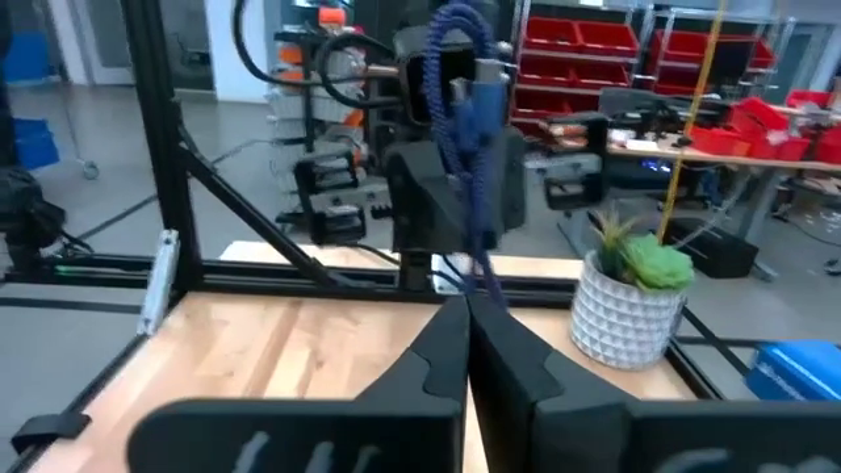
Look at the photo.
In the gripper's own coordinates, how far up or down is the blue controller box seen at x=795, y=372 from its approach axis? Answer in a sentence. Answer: According to the wrist camera, the blue controller box seen at x=795, y=372 sits relative to the claw's center line at 14.5 cm down.
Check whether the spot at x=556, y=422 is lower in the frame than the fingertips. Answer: Yes.
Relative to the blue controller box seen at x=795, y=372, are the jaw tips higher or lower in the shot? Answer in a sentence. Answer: In the shot, the jaw tips appear higher than the blue controller box seen at x=795, y=372.
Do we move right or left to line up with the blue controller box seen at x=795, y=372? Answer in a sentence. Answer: To center on the blue controller box seen at x=795, y=372, the arm must translate right.
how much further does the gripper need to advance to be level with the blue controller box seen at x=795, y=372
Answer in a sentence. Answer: The fingertips would draw level with the blue controller box seen at x=795, y=372 after a forward move of 16.1 cm.
